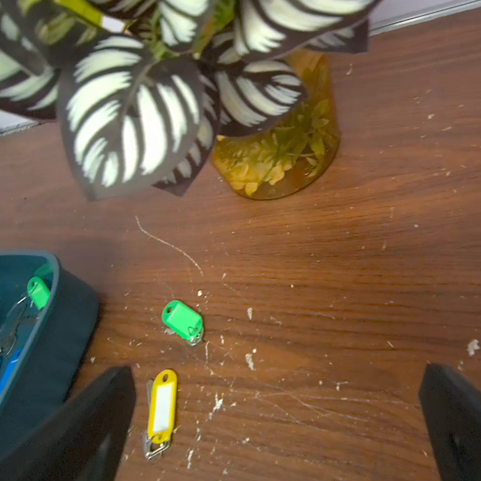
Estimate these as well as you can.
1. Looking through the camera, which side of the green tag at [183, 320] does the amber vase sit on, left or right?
right
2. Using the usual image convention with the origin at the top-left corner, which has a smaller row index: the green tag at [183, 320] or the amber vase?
the amber vase
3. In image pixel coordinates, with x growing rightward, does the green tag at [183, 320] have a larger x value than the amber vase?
no
